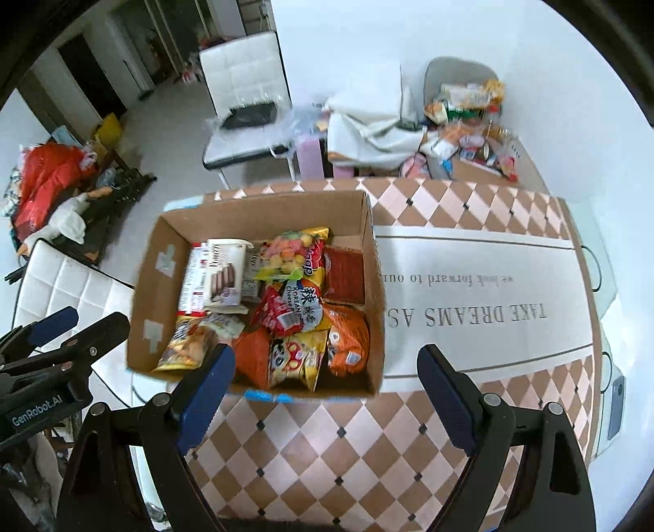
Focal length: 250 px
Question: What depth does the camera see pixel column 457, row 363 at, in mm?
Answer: 321mm.

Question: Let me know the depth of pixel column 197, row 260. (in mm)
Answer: 394mm.

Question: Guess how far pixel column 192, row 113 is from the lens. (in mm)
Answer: 1851mm.

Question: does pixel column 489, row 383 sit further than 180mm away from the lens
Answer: Yes.

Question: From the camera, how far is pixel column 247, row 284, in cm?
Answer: 36.4cm.

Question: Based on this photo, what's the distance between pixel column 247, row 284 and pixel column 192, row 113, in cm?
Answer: 251.1cm.

